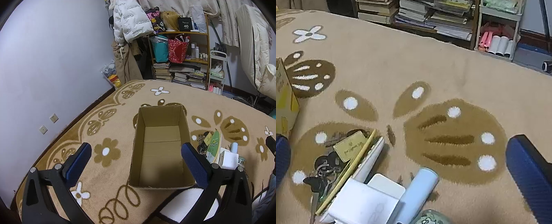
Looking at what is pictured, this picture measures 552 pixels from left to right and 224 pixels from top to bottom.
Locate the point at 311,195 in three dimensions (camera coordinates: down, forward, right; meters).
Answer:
(0.119, 0.314, -0.135)

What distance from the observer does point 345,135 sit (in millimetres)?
386

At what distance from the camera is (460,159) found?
35.4 centimetres

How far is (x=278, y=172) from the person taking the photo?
0.09m

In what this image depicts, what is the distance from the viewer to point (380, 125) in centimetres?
40.0

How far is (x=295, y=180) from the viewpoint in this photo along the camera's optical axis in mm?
327

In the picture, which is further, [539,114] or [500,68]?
[500,68]

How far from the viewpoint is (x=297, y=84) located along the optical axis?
1.483 ft

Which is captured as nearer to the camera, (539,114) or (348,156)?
(348,156)

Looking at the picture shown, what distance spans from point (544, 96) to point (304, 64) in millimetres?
489

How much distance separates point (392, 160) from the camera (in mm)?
359

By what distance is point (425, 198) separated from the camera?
0.991 ft

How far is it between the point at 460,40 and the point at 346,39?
79.9cm

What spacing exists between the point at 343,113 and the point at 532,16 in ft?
4.02

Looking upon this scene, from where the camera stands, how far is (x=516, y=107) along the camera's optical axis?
1.379 ft

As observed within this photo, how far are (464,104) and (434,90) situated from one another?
6.1 cm

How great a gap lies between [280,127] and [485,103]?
0.33 metres

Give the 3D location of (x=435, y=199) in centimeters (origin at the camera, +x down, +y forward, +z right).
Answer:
(11.5, 31.4, 2.8)

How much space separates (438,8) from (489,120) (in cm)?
91.0

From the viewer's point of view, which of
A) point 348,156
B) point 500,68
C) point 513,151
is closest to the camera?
point 513,151

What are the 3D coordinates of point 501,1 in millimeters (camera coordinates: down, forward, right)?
(-467, 980, 392)

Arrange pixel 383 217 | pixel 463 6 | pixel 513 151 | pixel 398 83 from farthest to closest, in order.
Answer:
pixel 463 6, pixel 398 83, pixel 383 217, pixel 513 151
